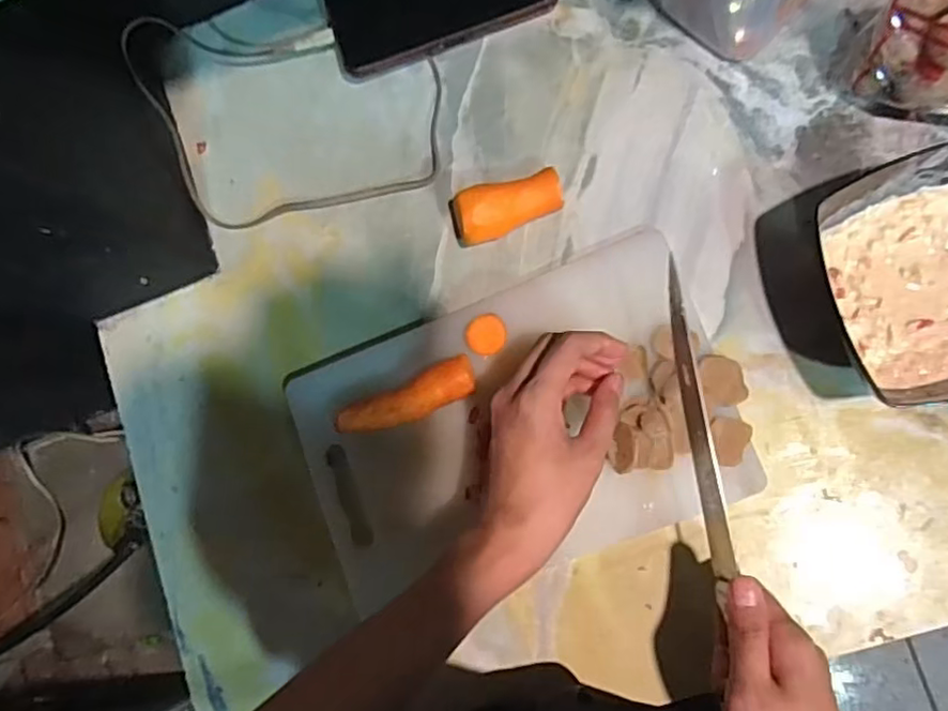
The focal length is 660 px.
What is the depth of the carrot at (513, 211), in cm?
45.9
